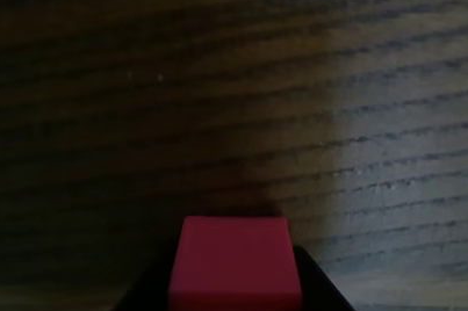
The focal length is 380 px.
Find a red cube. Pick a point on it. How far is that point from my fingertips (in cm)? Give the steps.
Where the fingertips would meet: pixel (231, 267), depth ≈ 9.7 cm
Red cube: pixel (234, 289), depth ≈ 7.2 cm
Forward = object depth - fingertip depth = 7.2 - 9.7 = -2.5 cm
Right of the fingertips ≈ 0.0 cm
Down from the fingertips ≈ -0.5 cm
Distance = √(forward² + right² + down²) = √((-2.5)² + 0.0² + (-0.5)²) = 2.5 cm
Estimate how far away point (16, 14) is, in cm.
7.8
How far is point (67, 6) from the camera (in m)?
0.078
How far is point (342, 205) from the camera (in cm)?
9.8
